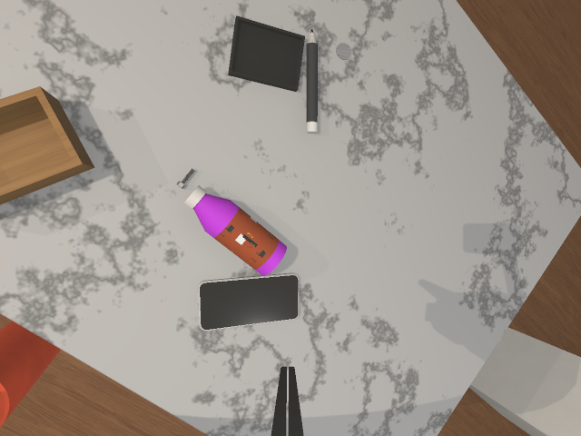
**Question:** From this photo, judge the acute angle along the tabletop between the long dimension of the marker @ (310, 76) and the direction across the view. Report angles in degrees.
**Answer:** 90°

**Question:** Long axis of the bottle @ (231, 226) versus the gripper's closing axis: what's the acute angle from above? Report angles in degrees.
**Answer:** 40°

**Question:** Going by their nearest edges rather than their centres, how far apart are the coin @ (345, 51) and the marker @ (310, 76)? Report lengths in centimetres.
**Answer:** 3.4 centimeters

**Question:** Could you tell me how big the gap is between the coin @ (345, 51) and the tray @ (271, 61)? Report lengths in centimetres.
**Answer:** 5.3 centimeters

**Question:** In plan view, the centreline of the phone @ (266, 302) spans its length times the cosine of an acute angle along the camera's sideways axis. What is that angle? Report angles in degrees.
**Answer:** 1°

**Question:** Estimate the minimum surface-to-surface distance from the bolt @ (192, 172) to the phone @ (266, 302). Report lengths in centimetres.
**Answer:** 12.8 centimeters

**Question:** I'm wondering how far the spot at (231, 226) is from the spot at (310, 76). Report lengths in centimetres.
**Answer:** 24.1 centimeters

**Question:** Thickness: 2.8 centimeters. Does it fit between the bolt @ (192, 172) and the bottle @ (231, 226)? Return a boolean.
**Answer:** False

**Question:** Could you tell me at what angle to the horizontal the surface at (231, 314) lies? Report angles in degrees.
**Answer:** 0°

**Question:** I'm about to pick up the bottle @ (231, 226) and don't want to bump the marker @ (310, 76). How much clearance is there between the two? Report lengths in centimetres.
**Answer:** 14.9 centimeters

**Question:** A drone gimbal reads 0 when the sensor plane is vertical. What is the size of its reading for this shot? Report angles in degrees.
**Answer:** 73°

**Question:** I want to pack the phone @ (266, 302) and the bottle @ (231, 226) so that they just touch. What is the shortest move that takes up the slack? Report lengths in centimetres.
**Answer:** 1.1 centimeters

